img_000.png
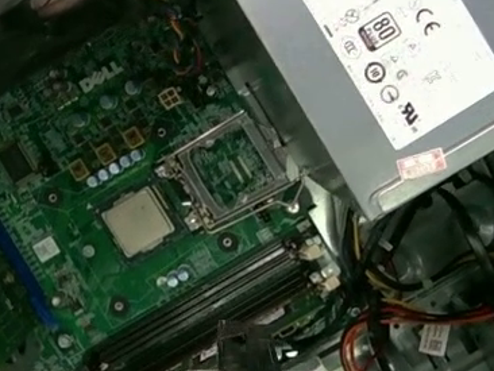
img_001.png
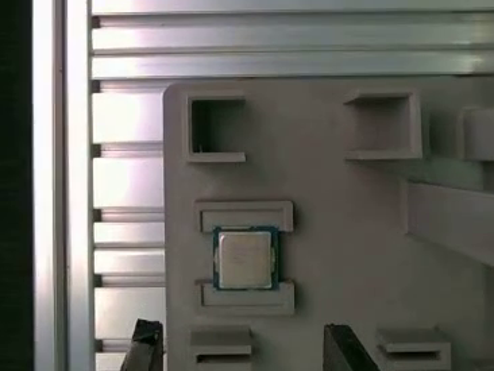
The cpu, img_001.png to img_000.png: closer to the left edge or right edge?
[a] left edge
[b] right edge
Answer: [a]
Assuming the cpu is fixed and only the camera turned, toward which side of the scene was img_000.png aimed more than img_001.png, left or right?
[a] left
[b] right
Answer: [b]
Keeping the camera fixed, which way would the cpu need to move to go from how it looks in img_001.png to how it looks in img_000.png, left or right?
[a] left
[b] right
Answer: [a]
